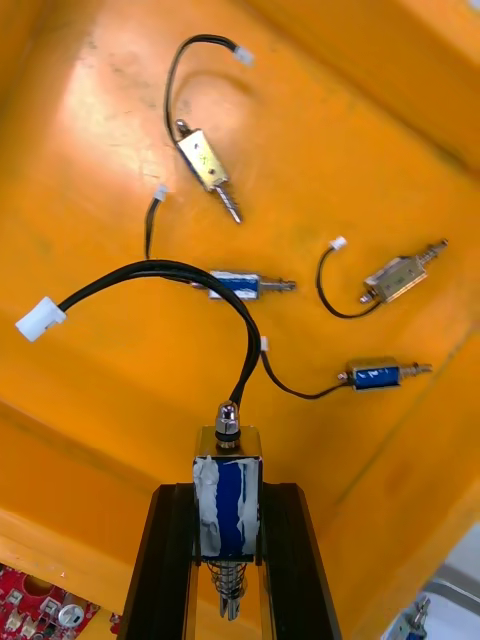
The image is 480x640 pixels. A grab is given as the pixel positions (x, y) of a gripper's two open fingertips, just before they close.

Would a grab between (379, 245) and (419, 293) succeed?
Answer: Yes

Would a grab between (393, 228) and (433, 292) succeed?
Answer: Yes

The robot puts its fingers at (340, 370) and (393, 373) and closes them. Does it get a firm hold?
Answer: No

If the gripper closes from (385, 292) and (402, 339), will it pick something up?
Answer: No

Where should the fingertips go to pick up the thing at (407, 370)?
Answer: [[361, 342], [372, 400]]

